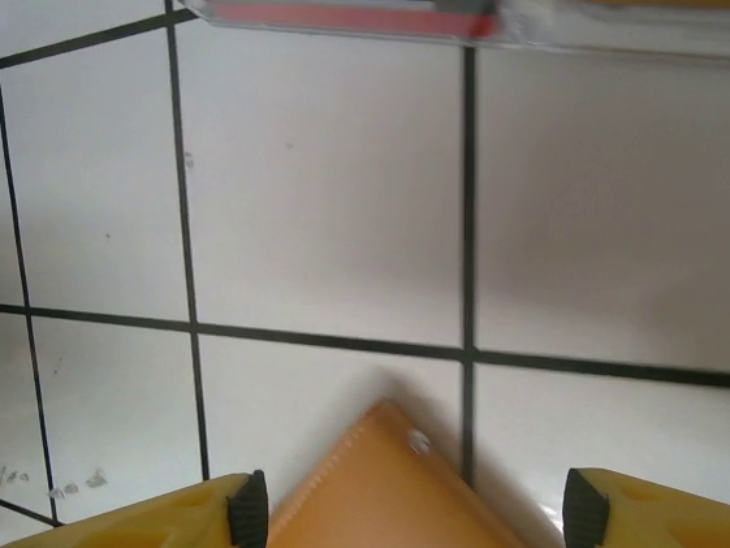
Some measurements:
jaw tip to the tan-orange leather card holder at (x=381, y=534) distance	5.3cm.
